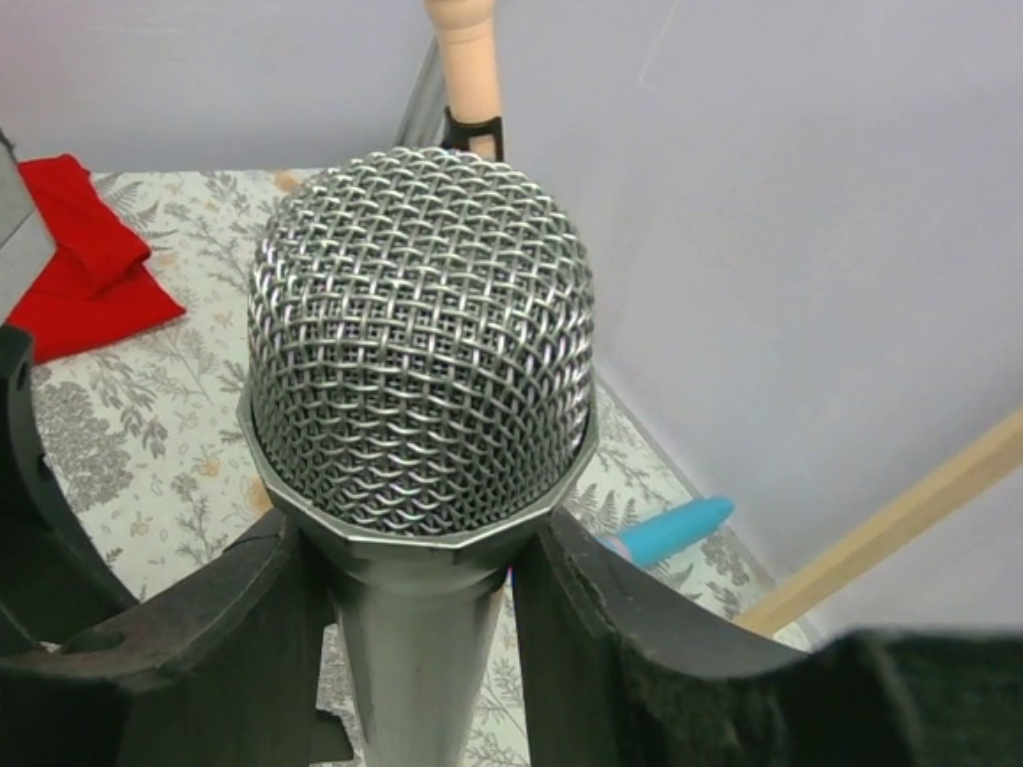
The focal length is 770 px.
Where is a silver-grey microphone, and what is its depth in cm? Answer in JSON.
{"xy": [421, 345], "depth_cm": 8.3}
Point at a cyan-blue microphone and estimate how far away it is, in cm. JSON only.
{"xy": [672, 527], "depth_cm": 61.7}
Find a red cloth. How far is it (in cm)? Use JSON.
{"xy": [83, 255], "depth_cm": 58.3}
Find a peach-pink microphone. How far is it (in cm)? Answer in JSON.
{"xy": [458, 25], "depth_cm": 45.5}
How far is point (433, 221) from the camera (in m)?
0.089
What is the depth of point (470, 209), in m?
0.090
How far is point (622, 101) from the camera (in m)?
0.700
